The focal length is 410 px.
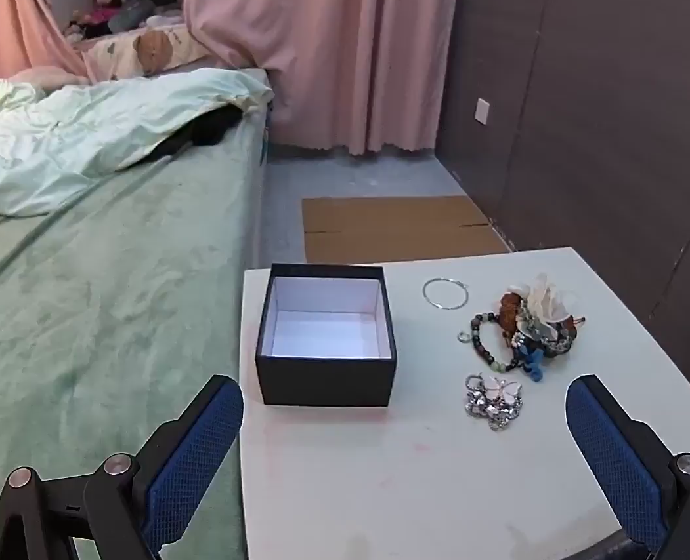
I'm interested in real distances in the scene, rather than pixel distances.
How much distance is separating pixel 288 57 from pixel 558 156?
1108 mm

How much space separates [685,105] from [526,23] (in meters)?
0.663

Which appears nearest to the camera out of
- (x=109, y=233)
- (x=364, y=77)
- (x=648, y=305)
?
(x=109, y=233)

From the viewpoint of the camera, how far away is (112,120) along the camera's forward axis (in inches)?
30.03

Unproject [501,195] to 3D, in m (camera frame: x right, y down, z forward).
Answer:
(0.529, -0.289, 1.281)

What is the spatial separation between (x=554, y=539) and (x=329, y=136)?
1.708 metres

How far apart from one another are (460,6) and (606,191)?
3.761 ft

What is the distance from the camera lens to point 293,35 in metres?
1.389

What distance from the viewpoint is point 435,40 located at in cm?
143.3

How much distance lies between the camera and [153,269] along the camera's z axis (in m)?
0.438

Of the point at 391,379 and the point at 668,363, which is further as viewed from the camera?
the point at 668,363

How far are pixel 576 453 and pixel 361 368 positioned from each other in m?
0.187

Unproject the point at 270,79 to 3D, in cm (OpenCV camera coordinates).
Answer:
(-32.6, -81.2, 149.5)

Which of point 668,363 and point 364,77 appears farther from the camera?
point 364,77

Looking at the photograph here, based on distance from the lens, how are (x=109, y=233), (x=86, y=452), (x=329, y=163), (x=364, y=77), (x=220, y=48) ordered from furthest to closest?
(x=329, y=163)
(x=364, y=77)
(x=220, y=48)
(x=109, y=233)
(x=86, y=452)

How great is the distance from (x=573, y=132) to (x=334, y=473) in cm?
99.6

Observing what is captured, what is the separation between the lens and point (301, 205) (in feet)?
4.733

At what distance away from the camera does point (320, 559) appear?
0.211 m

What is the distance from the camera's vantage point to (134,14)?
160.2 cm

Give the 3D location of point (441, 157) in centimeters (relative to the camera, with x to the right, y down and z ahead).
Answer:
(43.8, -56.9, 177.1)

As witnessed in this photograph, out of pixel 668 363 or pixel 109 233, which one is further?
pixel 109 233

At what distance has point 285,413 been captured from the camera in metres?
0.302

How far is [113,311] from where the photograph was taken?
379 mm
